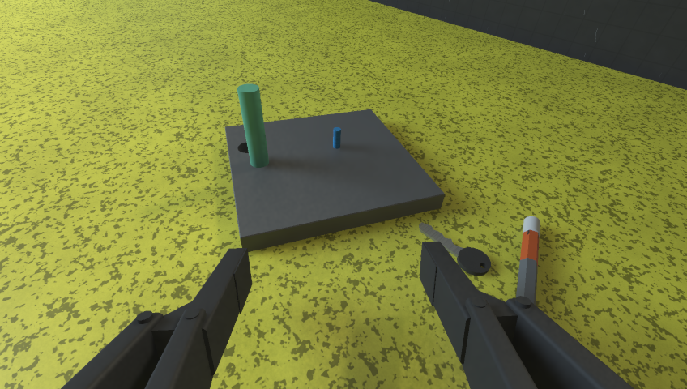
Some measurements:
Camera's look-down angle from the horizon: 41 deg
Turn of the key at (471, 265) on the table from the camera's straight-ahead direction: 54 deg
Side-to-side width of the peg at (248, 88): 0.013 metres
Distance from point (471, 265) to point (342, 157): 0.117 metres
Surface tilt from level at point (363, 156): 0 deg
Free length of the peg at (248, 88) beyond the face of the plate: 0.056 metres
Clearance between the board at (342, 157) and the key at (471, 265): 0.010 metres
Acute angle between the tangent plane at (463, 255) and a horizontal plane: 1 deg
